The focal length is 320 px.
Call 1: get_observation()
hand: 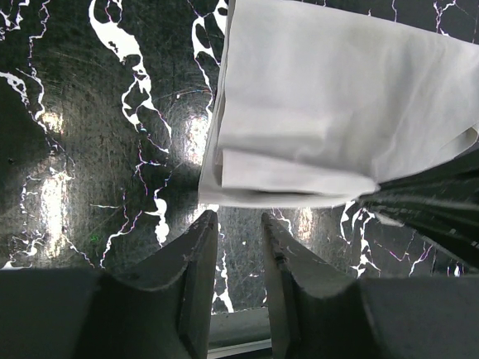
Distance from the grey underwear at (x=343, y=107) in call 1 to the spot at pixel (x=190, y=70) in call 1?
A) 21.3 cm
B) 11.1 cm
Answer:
B) 11.1 cm
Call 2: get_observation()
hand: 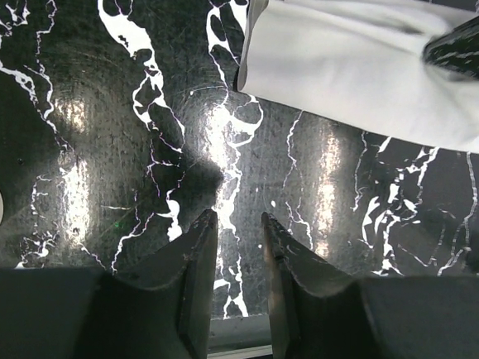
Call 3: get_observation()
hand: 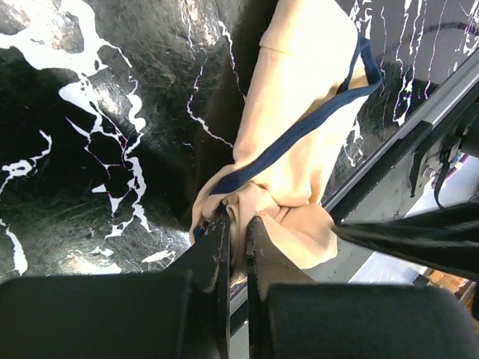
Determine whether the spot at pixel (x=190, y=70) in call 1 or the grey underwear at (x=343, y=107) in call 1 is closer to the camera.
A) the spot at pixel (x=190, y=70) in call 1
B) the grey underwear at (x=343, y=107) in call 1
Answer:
A) the spot at pixel (x=190, y=70) in call 1
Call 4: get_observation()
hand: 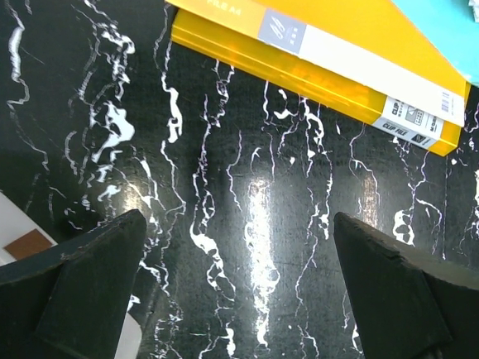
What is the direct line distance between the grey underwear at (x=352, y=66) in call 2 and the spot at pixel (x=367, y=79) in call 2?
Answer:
1.4 cm
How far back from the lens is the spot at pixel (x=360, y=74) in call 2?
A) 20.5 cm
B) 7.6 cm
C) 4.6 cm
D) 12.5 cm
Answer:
A) 20.5 cm
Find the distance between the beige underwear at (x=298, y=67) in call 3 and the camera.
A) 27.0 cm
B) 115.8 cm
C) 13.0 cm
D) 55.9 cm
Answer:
C) 13.0 cm
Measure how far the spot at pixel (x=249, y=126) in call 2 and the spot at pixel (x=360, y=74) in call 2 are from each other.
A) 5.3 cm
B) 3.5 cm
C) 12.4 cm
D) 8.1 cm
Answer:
D) 8.1 cm
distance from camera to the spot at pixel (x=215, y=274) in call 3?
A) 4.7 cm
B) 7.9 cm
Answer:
B) 7.9 cm
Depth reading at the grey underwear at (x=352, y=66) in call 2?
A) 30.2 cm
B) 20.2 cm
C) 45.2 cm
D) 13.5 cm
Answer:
B) 20.2 cm
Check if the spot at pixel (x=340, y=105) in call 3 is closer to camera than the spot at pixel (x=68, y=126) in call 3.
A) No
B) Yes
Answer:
A) No
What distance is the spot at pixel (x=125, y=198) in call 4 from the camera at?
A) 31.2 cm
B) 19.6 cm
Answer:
A) 31.2 cm
